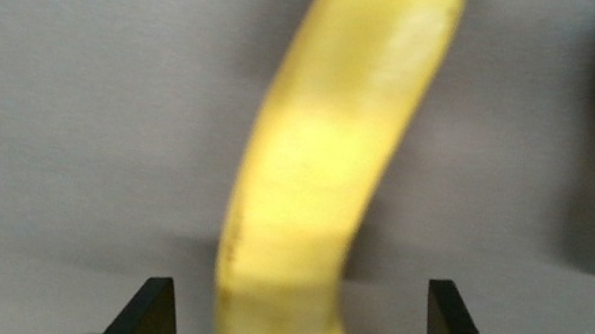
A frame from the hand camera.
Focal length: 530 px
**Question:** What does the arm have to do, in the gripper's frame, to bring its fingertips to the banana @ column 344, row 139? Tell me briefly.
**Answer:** The banana @ column 344, row 139 is 1.3 centimeters right, 6.0 centimeters up and 3.1 centimeters back.

